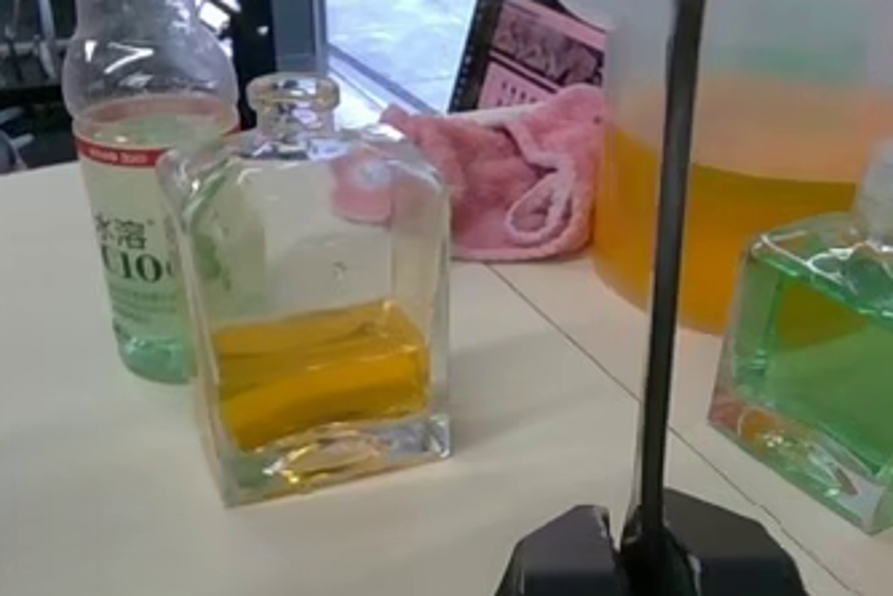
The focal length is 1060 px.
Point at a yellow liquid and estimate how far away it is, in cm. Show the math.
Position in the image: (300, 375)
Opposite edges: (219, 391), (427, 356)
Size in pixels = √((427 - 219)² + (391 - 356)²) = 211 px
True size ≈ 7.5 cm
Depth = focal length · true size / size in pixels = 1060 · 7.5 / 211 = 37.7 cm
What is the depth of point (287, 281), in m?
0.36
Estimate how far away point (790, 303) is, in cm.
39.6
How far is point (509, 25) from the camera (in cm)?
103.9
